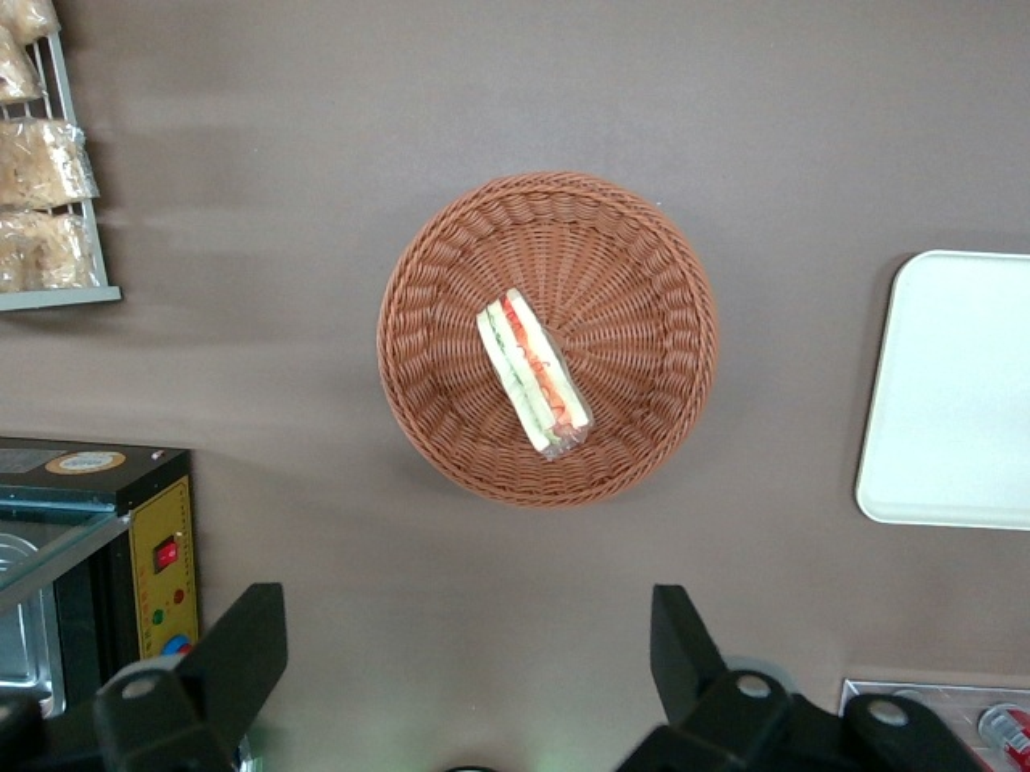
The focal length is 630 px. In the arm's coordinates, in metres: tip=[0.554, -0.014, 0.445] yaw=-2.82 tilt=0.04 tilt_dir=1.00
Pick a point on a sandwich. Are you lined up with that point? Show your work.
Sandwich: pixel (535, 372)
Going straight down, the gripper lands at: (515, 375)
Gap right in the picture ~ 0.016 m
Gap up in the picture ~ 0.003 m
Picture right, in the arm's axes = (cos(yaw), sin(yaw)) = (cos(-2.82), sin(-2.82)) = (-0.949, -0.316)
Picture up, in the arm's axes = (-sin(yaw), cos(yaw)) = (0.316, -0.949)
Move = gap right * picture right + gap up * picture up = 0.016 * (-0.949, -0.316) + 0.003 * (0.316, -0.949) = (-0.014, -0.008) m
Target = tip + move = (0.554, -0.014) + (-0.014, -0.008) = (0.540, -0.022) m
Distance to move = sqrt((-0.014)**2 + (-0.008)**2) = 0.016 m
Lined up (within 0.02 m)? 0.016 < 0.02, so yes
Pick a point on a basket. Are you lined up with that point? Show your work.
Basket: pixel (644, 272)
Going straight down, the gripper lands at: (515, 375)
Gap right in the picture ~ 0.114 m
Gap up in the picture ~ 0.081 m
Picture right, in the arm's axes = (cos(yaw), sin(yaw)) = (cos(-2.82), sin(-2.82)) = (-0.949, -0.316)
Picture up, in the arm's axes = (-sin(yaw), cos(yaw)) = (0.316, -0.949)
Move = gap right * picture right + gap up * picture up = 0.114 * (-0.949, -0.316) + 0.081 * (0.316, -0.949) = (-0.083, -0.113) m
Target = tip + move = (0.554, -0.014) + (-0.083, -0.113) = (0.471, -0.127) m
Distance to move = sqrt((-0.083)**2 + (-0.113)**2) = 0.140 m
Lined up (within 0.02 m)? 0.140 >= 0.02, so no
